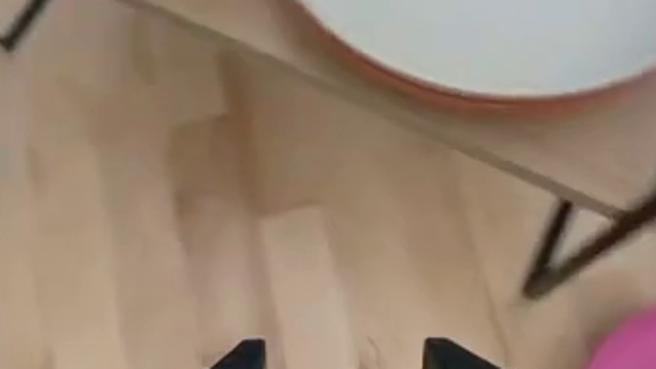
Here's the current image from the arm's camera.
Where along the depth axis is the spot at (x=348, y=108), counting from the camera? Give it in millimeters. 447 mm
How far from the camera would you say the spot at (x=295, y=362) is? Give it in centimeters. 38.0 cm
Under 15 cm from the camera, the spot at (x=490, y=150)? No
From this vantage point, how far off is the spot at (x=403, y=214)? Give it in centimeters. 41.4 cm
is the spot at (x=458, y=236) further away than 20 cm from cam Yes
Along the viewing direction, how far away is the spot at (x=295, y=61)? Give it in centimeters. 29.0 cm
